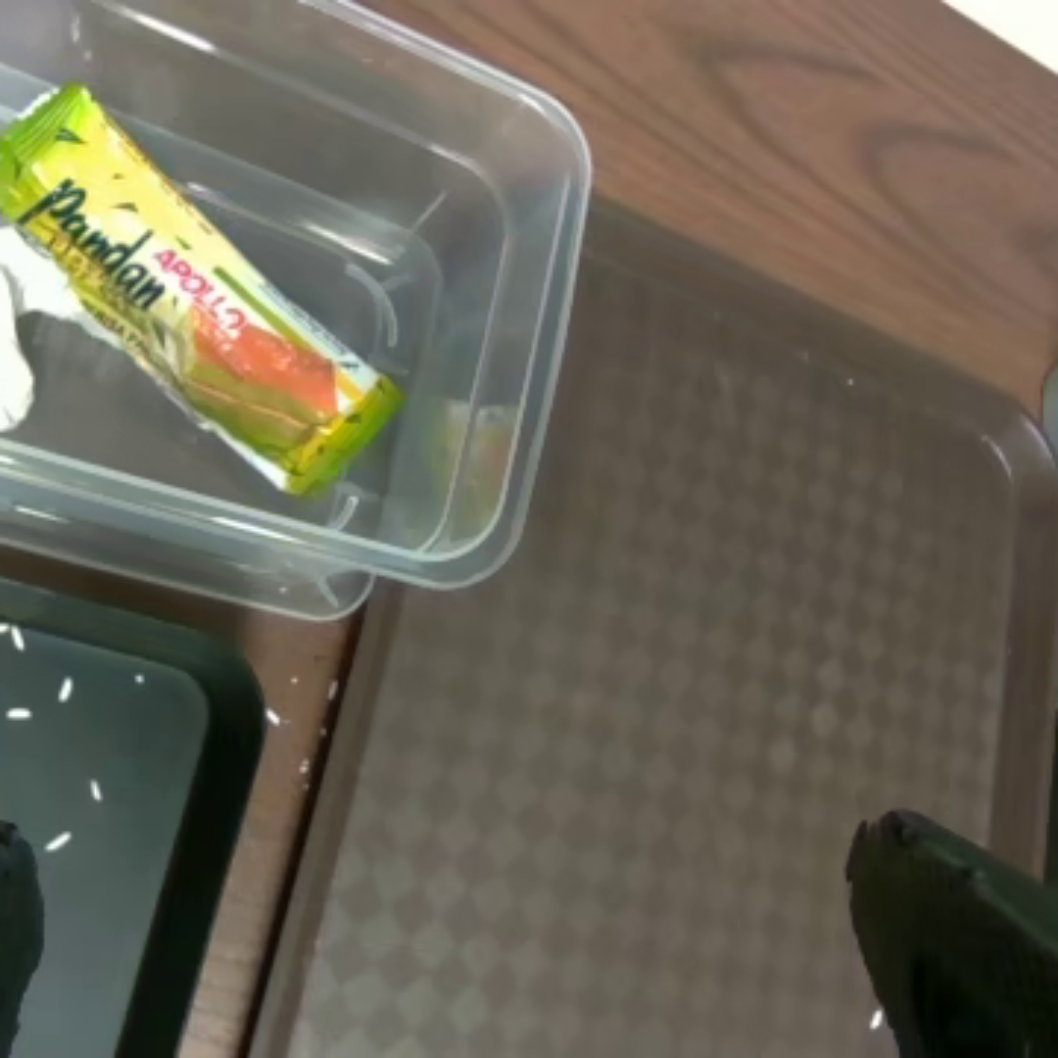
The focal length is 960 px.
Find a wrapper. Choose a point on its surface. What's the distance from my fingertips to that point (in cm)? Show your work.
Where the fingertips would meet: pixel (431, 868), depth ≈ 9.5 cm
Wrapper: pixel (183, 286), depth ≈ 28.8 cm
Forward = object depth - fingertip depth = 28.8 - 9.5 = 19.3 cm
Right of the fingertips ≈ -7.7 cm
Down from the fingertips ≈ -10.7 cm
Total distance = √(forward² + right² + down²) = √(19.3² + (-7.7)² + (-10.7)²) = 23.4 cm
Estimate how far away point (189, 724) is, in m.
0.291
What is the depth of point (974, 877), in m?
0.077
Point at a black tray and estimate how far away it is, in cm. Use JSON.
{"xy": [124, 794], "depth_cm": 28.2}
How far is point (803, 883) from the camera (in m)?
0.362
